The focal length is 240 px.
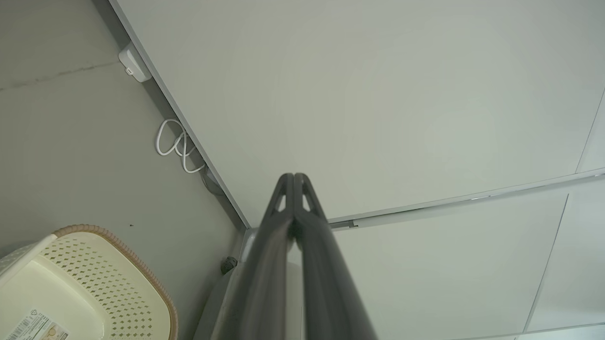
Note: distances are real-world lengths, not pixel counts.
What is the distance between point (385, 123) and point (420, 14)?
0.921 feet

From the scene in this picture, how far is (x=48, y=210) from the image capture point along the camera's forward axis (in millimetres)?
408

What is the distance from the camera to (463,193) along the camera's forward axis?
0.829 metres

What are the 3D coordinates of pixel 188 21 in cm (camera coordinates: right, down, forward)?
(-28.5, -37.3, 57.1)

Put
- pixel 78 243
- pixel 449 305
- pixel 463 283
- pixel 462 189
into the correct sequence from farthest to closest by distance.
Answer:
1. pixel 449 305
2. pixel 463 283
3. pixel 462 189
4. pixel 78 243

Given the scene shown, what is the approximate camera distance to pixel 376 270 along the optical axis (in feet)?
3.561

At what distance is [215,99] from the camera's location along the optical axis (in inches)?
26.89

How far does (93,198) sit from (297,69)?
56.2cm

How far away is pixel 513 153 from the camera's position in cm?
72.5

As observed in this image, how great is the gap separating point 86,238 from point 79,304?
175mm

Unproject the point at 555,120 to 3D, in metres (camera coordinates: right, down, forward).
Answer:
(0.734, -0.142, 0.652)

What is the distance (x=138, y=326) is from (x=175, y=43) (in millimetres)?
655

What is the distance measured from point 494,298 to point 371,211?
85.3 centimetres

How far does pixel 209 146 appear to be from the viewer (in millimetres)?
776

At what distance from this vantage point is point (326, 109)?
0.685 metres

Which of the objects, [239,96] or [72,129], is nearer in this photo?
[72,129]

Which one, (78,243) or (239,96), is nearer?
(78,243)

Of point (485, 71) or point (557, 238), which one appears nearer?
point (485, 71)

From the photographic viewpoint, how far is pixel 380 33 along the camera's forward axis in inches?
22.27

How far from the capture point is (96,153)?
0.516 metres

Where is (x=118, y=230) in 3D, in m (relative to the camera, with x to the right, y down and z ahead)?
(-0.423, 0.140, 0.531)

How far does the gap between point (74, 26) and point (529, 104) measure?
46.59 inches

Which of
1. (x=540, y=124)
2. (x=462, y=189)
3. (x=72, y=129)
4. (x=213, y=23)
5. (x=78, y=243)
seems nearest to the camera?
(x=78, y=243)
